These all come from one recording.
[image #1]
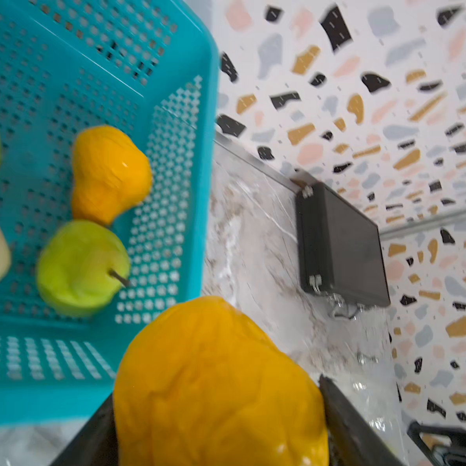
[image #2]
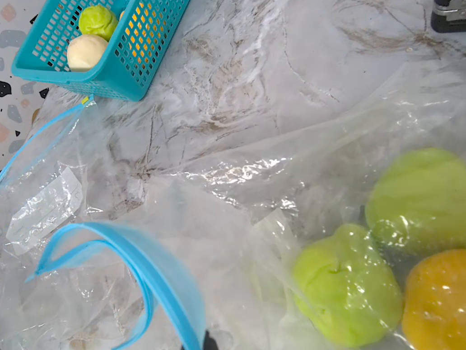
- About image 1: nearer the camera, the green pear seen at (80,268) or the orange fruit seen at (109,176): the green pear
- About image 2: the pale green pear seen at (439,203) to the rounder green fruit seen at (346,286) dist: 0.08 meters
